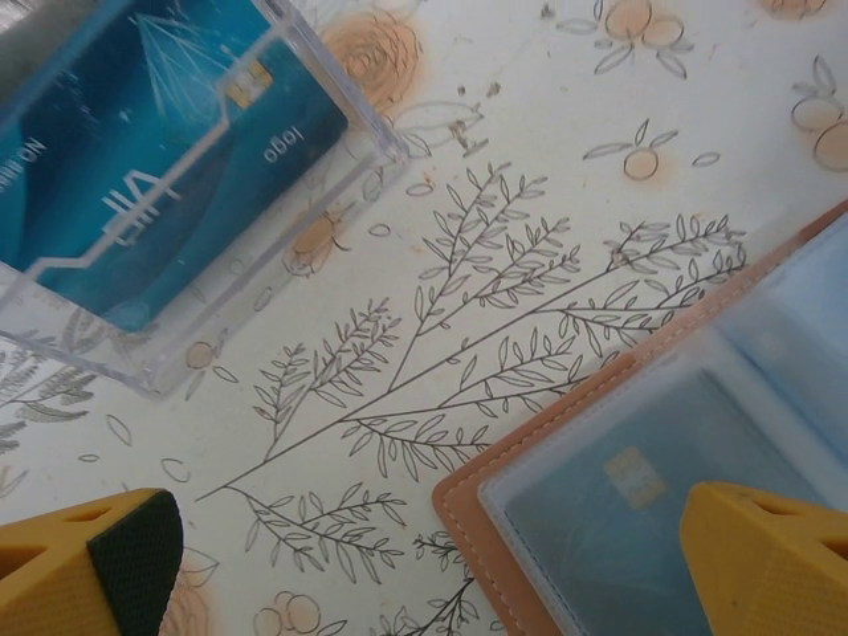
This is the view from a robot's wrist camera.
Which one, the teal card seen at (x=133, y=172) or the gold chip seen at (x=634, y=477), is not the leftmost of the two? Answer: the gold chip
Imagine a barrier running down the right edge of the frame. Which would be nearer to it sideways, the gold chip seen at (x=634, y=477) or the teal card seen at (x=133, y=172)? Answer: the gold chip
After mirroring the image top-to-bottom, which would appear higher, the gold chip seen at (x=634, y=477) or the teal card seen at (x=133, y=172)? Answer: the gold chip
